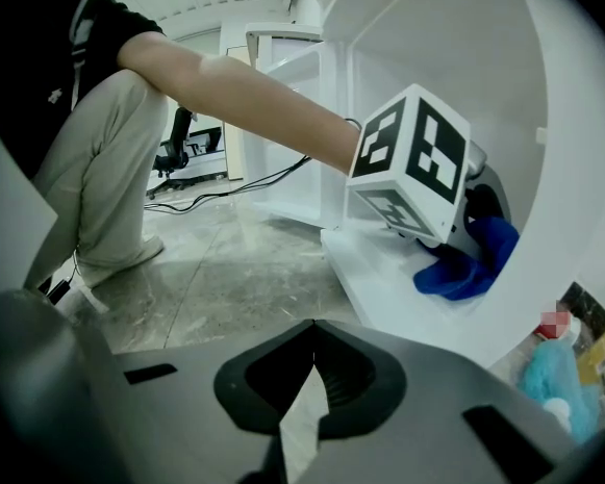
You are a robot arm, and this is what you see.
Which is the closer of the two, pixel 448,179 or pixel 369,213? Reply in plain English.
Looks like pixel 448,179.
What's the distance from my viewpoint to pixel 201,306, in millimeters? Roughly is fine. Reply in plain English.
The camera is 212 millimeters from pixel 201,306.
Depth of pixel 298,177 from the viewer, in millimeters? Roughly is fine. Reply in plain English.
Roughly 351 millimeters from the viewpoint.
